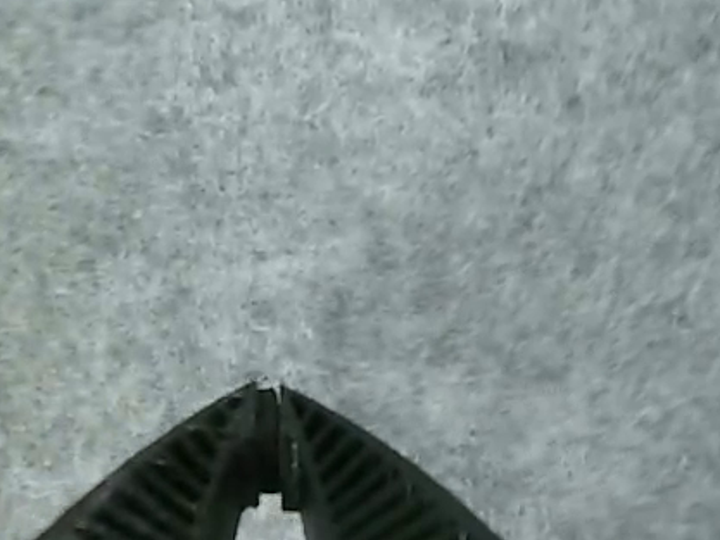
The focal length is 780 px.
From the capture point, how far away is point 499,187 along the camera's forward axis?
0.440 feet

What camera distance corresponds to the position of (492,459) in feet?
0.464

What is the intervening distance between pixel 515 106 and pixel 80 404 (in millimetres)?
92

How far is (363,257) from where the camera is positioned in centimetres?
13.5

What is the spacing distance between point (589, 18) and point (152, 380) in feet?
0.314

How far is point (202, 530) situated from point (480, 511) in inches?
2.51

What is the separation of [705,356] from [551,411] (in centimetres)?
2.8

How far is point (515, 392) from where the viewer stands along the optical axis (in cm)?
14.0

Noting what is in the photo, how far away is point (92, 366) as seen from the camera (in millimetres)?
137

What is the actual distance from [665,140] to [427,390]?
0.058 metres

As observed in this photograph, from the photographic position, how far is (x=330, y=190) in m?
0.133

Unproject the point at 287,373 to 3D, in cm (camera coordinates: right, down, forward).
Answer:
(-1.3, 1.8, 13.8)

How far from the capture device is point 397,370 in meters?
0.139

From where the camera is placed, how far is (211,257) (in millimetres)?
135

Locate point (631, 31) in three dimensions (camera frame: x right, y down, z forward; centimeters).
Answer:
(4.4, -3.8, 13.1)

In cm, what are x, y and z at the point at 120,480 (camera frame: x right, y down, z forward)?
(-3.2, 2.8, 10.3)

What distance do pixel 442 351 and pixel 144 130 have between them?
64 millimetres

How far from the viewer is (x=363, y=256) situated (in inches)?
5.32
